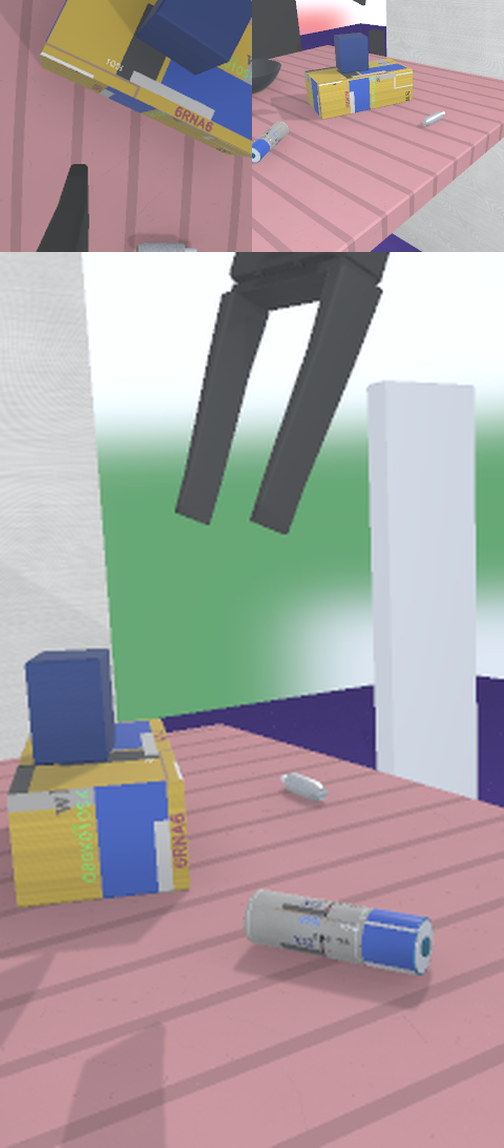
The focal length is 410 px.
The scene depth at the surface at (x=243, y=12) is 198 millimeters.
The scene depth at the plug @ (x=164, y=251) is 285 millimeters.
The scene depth at the box @ (x=151, y=75) is 243 millimeters.
